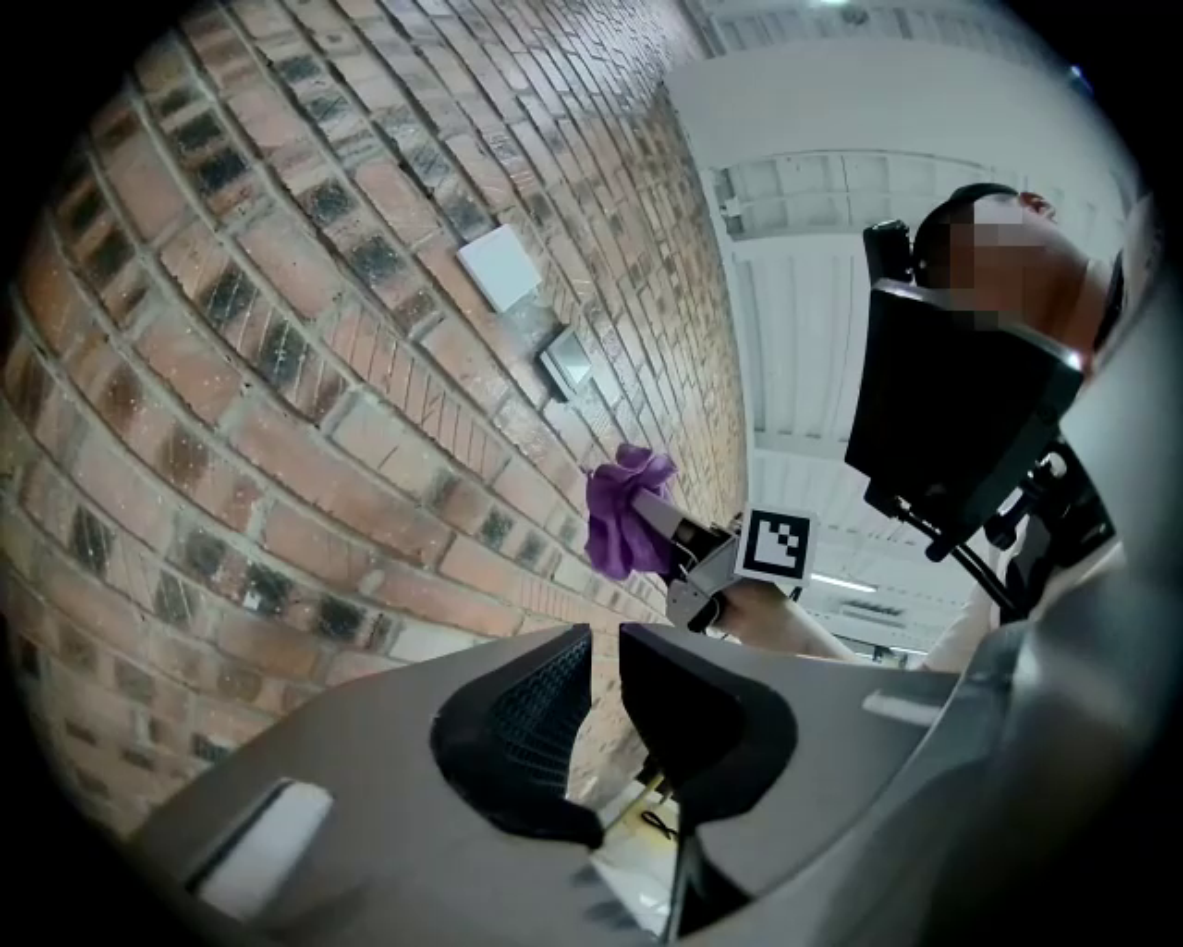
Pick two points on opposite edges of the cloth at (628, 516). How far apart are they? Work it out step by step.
Actual size ≈ 15.1 cm
Edges: (626, 578), (632, 447)
Size in the image = sqrt((632 - 626)^2 + (578 - 447)^2) = 131 px
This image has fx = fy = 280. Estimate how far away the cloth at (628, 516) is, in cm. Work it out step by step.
Depth = focal length * actual size / size in the image = 280 * 15.1 / 131 = 32.3 cm
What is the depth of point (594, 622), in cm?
57.9
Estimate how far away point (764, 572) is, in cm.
20.3
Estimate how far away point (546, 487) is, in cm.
41.3
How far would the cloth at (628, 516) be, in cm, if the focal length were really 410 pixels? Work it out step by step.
Depth = focal length * actual size / size in the image = 410 * 15.1 / 131 = 47.3 cm
